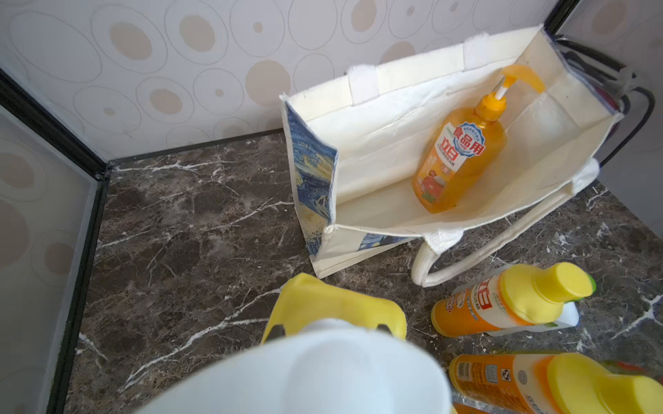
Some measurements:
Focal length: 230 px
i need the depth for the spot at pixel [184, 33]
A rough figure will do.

about 17 in

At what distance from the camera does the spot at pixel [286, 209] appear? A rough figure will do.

about 19 in

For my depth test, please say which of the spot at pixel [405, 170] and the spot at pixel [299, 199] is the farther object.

the spot at pixel [405, 170]

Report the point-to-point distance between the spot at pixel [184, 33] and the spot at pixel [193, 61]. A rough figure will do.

about 2 in

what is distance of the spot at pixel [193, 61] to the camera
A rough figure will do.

about 18 in

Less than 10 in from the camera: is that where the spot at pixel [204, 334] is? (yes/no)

no

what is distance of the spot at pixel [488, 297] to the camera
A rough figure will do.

about 10 in

